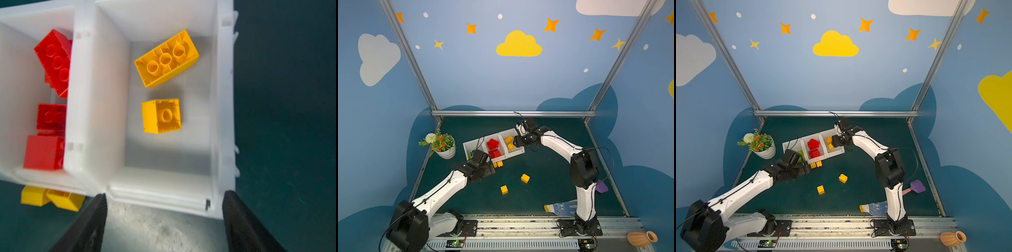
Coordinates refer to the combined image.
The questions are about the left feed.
Question: how much distance between gripper fingers and the end bin seen at (x=156, y=15)
a. 14.3 centimeters b. 22.6 centimeters
Answer: a.

